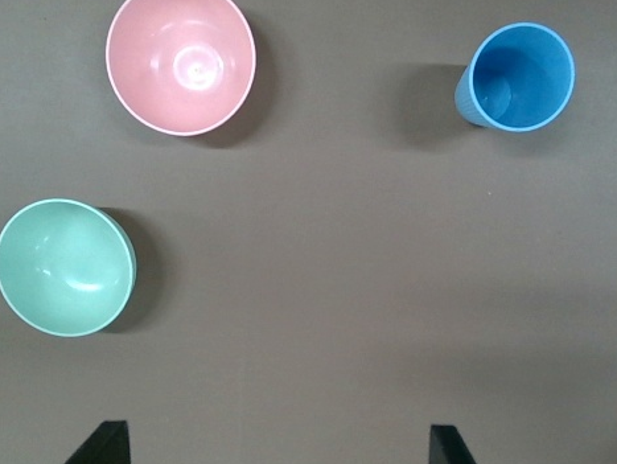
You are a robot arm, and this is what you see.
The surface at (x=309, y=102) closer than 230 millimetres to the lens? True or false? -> False
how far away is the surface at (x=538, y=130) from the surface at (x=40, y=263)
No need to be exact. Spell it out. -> Five hundred twenty-six millimetres
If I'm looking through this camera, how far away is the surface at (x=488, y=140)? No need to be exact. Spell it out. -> Five hundred thirteen millimetres
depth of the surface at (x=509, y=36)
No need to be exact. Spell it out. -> Four hundred nineteen millimetres
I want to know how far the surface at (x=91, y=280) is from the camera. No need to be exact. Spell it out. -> Five hundred forty-six millimetres
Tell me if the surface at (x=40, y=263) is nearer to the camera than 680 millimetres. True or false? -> True
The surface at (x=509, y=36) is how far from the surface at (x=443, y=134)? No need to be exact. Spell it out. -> One hundred eighteen millimetres
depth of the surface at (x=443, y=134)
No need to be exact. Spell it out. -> Five hundred fourteen millimetres
